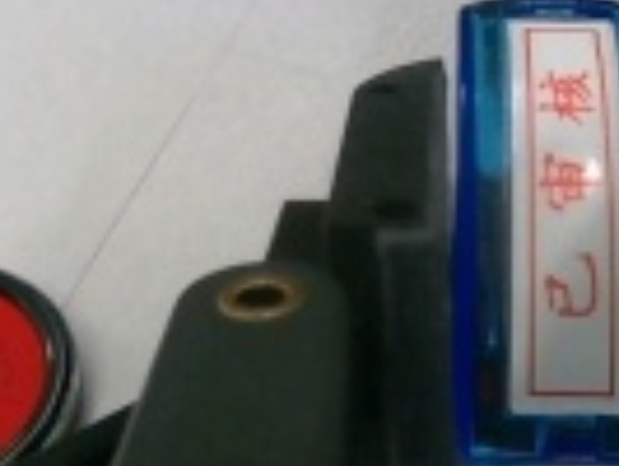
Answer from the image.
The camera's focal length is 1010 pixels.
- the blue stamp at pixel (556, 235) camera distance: 8.1 centimeters.
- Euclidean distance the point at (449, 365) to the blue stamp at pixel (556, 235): 1.4 centimeters.
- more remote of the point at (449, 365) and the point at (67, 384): The point at (67, 384).
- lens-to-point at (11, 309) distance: 25.8 centimeters.
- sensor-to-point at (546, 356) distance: 8.2 centimeters.
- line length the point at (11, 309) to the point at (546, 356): 19.8 centimeters.
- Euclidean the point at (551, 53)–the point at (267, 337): 3.5 centimeters.
